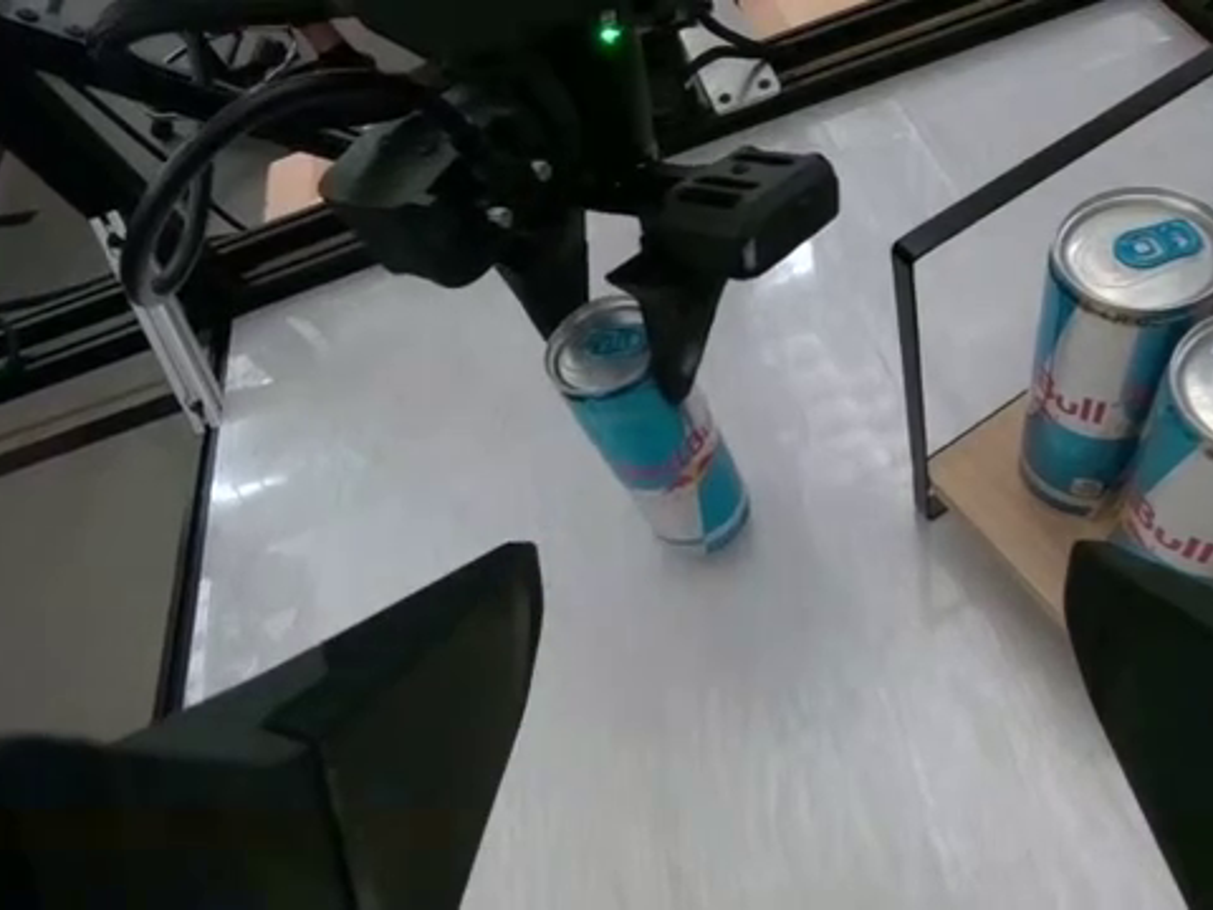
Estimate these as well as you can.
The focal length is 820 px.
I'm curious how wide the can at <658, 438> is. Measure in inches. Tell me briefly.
I'd put it at 2 inches.

